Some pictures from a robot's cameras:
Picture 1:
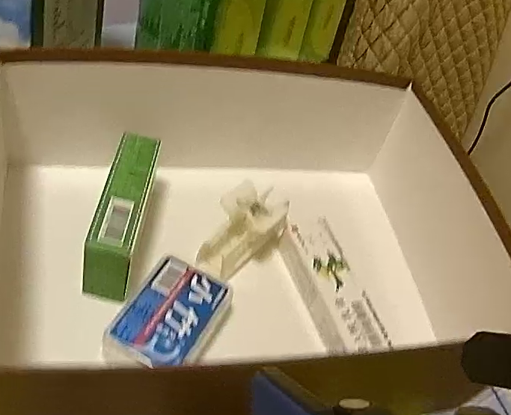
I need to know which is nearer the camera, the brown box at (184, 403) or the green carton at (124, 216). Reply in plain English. Of the brown box at (184, 403) and the green carton at (124, 216), the shallower in depth is the brown box.
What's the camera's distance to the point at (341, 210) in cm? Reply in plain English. In this image, the depth of the point at (341, 210) is roughly 50.2 cm.
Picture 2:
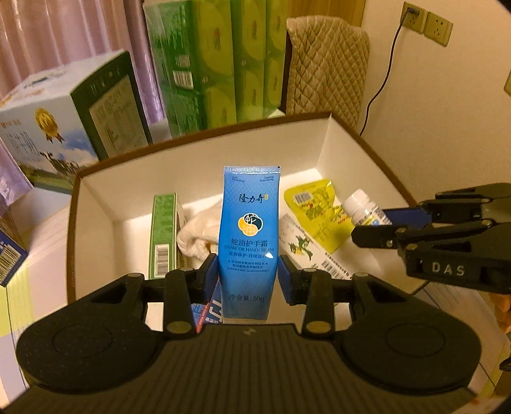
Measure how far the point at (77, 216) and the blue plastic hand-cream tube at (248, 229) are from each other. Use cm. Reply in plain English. The distance from the point at (77, 216) to the blue plastic hand-cream tube at (248, 229) is 19.7 cm.
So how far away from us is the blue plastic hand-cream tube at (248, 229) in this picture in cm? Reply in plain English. Relative to the camera, the blue plastic hand-cream tube at (248, 229) sits at a depth of 13.9 cm.
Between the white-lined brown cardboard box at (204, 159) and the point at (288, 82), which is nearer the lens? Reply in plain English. In this photo, of the point at (288, 82) and the white-lined brown cardboard box at (204, 159), the one closer to the camera is the white-lined brown cardboard box at (204, 159).
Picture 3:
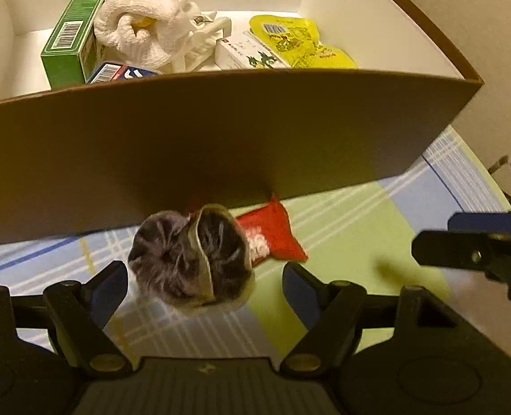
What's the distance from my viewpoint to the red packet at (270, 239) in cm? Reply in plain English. The camera is separated from the red packet at (270, 239) by 19.8 cm.
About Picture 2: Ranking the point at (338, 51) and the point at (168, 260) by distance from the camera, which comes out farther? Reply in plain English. Between the point at (338, 51) and the point at (168, 260), the more distant from the lens is the point at (338, 51).
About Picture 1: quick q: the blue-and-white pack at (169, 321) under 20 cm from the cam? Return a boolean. false
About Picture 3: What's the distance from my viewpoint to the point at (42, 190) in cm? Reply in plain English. From the look of it, the point at (42, 190) is 13.6 cm from the camera.
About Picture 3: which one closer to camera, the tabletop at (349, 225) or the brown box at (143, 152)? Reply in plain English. Looking at the tabletop at (349, 225) and the brown box at (143, 152), what sits nearer the lens is the brown box.
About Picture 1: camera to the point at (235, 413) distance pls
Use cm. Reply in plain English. The point at (235, 413) is at a depth of 28.0 cm.
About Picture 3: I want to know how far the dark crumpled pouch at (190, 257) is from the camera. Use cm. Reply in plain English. The picture puts the dark crumpled pouch at (190, 257) at a depth of 15.1 cm.
